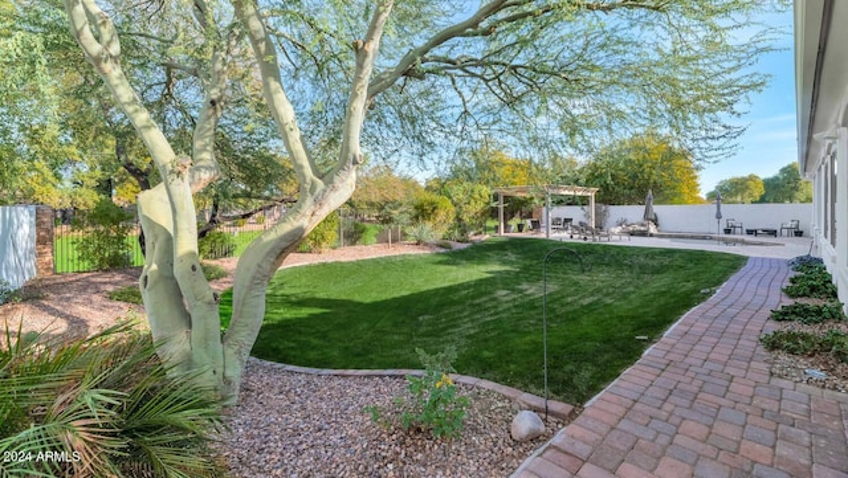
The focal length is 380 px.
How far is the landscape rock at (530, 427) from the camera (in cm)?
288.1
